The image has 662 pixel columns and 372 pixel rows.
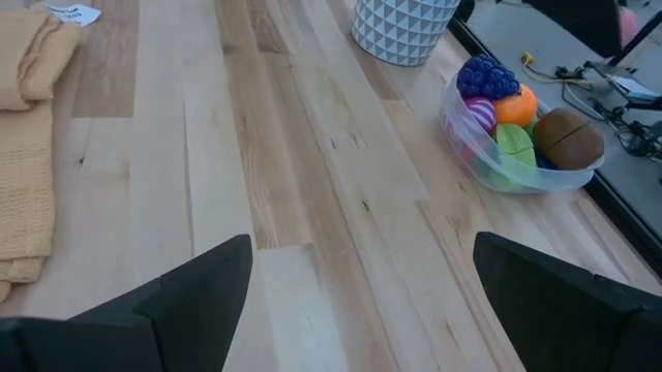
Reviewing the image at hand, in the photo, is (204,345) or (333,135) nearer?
(204,345)

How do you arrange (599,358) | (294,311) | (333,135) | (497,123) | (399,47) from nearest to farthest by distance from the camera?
(599,358) < (294,311) < (333,135) < (497,123) < (399,47)

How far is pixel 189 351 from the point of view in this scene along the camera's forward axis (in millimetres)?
70

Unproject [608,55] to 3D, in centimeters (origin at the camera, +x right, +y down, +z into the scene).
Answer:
(20.4, -9.9, 24.6)

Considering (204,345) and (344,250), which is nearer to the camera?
(204,345)

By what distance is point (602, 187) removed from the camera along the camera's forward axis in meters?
0.396

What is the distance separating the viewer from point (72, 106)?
11.29 inches

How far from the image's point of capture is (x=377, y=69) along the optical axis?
45.5 centimetres

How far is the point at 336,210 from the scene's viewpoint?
0.294 m

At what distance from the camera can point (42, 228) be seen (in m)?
0.213

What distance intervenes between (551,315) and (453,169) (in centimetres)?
31.0

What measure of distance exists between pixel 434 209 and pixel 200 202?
0.695ft

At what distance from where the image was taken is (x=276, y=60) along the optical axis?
407mm

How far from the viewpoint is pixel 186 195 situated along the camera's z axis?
0.868 feet

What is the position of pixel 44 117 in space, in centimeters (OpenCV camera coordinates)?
(-22.5, -5.6, 26.2)

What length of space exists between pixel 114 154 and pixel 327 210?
179mm

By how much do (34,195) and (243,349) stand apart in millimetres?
174
